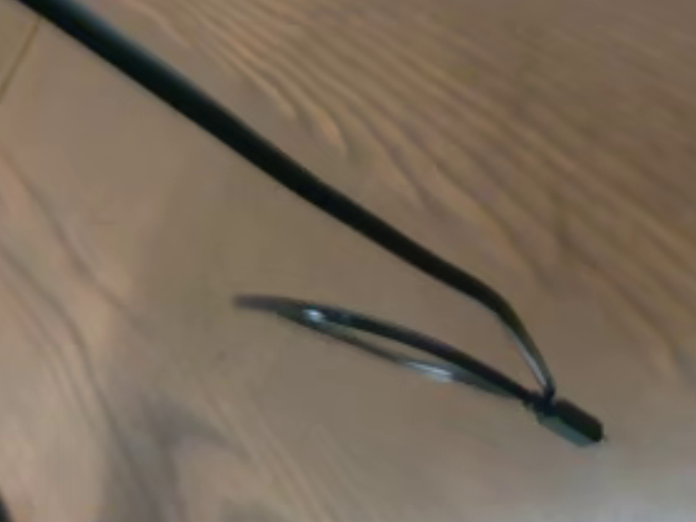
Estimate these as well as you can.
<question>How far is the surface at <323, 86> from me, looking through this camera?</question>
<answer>539 mm.</answer>
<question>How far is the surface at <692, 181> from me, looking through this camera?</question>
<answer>348 mm.</answer>
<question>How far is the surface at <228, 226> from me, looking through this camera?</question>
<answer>565 mm.</answer>
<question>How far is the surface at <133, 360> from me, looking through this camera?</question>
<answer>594 mm.</answer>
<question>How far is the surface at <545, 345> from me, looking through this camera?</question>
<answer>374 mm.</answer>
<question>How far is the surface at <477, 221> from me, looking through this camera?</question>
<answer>423 mm.</answer>
